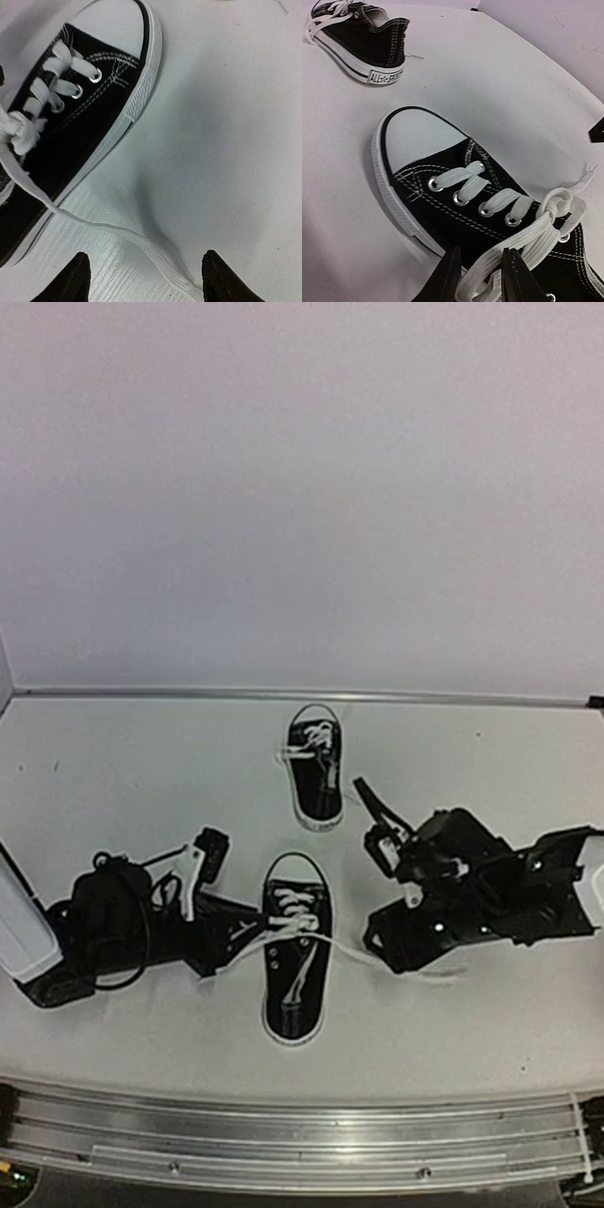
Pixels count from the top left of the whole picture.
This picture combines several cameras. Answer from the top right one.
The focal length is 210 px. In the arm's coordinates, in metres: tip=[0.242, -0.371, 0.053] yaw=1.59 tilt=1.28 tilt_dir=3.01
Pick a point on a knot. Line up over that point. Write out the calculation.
Knot: at (558, 203)
Going straight down, the gripper lands at: (484, 254)
Error right in the image ≈ 0.044 m
Error up in the image ≈ 0.033 m
Image right, in the arm's axes = (cos(yaw), sin(yaw)) = (cos(1.59), sin(1.59)) = (-0.019, 1.000)
Image up, in the arm's axes = (-sin(yaw), cos(yaw)) = (-1.000, -0.019)
Move = error right * image right + error up * image up = 0.044 * (-0.019, 1.000) + 0.033 * (-1.000, -0.019) = (-0.034, 0.043) m
Goal = tip + move = (0.242, -0.371) + (-0.034, 0.043) = (0.208, -0.328) m
Length of the move = sqrt((-0.034)^2 + 0.043^2) = 0.055 m
Lined up before the move (within 0.02 m)? 0.055 >= 0.02, so no
